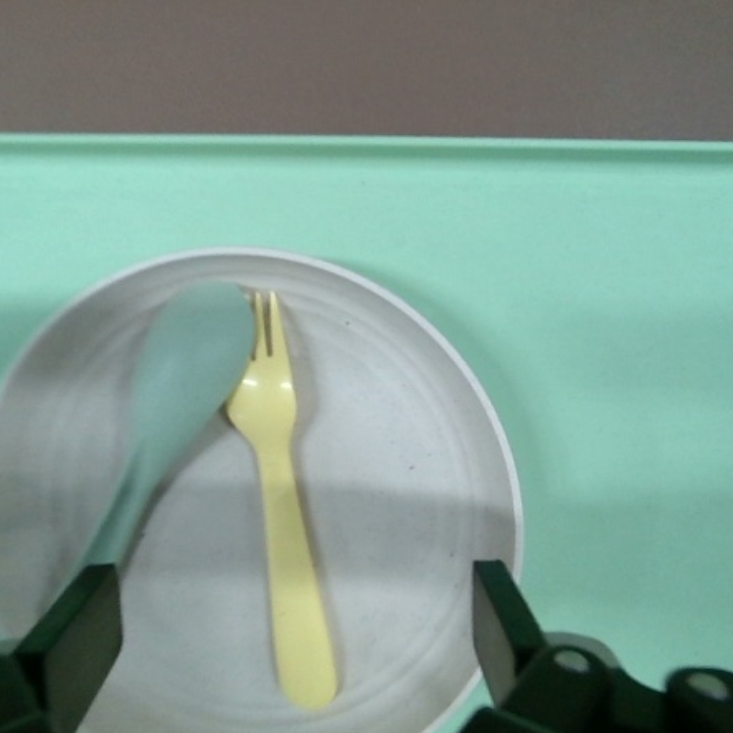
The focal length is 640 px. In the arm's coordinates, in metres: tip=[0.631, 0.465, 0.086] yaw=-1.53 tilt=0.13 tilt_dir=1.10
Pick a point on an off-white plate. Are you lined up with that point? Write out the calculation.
Off-white plate: pixel (403, 456)
Going straight down, the gripper lands at: (332, 492)
Offset right in the image ~ 0.027 m
Offset up in the image ~ 0.014 m
Image right, in the arm's axes = (cos(yaw), sin(yaw)) = (cos(-1.53), sin(-1.53)) = (0.041, -0.999)
Image up, in the arm's axes = (-sin(yaw), cos(yaw)) = (0.999, 0.041)
Move = offset right * image right + offset up * image up = 0.027 * (0.041, -0.999) + 0.014 * (0.999, 0.041) = (0.015, -0.026) m
Target = tip + move = (0.631, 0.465) + (0.015, -0.026) = (0.646, 0.439) m
Length of the move = sqrt(0.015**2 + (-0.026)**2) = 0.030 m
Lined up (within 0.02 m)? 0.030 >= 0.02, so no
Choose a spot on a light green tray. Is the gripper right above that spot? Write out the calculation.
Light green tray: pixel (652, 301)
Going straight down, the gripper lands at: (332, 492)
Offset right in the image ~ 0.116 m
Offset up in the image ~ 0.070 m
Image right, in the arm's axes = (cos(yaw), sin(yaw)) = (cos(-1.53), sin(-1.53)) = (0.041, -0.999)
Image up, in the arm's axes = (-sin(yaw), cos(yaw)) = (0.999, 0.041)
Move = offset right * image right + offset up * image up = 0.116 * (0.041, -0.999) + 0.070 * (0.999, 0.041) = (0.075, -0.113) m
Target = tip + move = (0.631, 0.465) + (0.075, -0.113) = (0.706, 0.352) m
Length of the move = sqrt(0.075**2 + (-0.113)**2) = 0.136 m
Lined up (within 0.02 m)? 0.136 >= 0.02, so no
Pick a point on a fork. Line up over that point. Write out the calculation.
Fork: pixel (260, 408)
Going straight down, the gripper lands at: (332, 492)
Offset right in the image ~ -0.024 m
Offset up in the image ~ 0.034 m
Image right, in the arm's axes = (cos(yaw), sin(yaw)) = (cos(-1.53), sin(-1.53)) = (0.041, -0.999)
Image up, in the arm's axes = (-sin(yaw), cos(yaw)) = (0.999, 0.041)
Move = offset right * image right + offset up * image up = -0.024 * (0.041, -0.999) + 0.034 * (0.999, 0.041) = (0.033, 0.025) m
Target = tip + move = (0.631, 0.465) + (0.033, 0.025) = (0.664, 0.490) m
Length of the move = sqrt(0.033**2 + 0.025**2) = 0.041 m
Lined up before moving (within 0.02 m)? 0.041 >= 0.02, so no
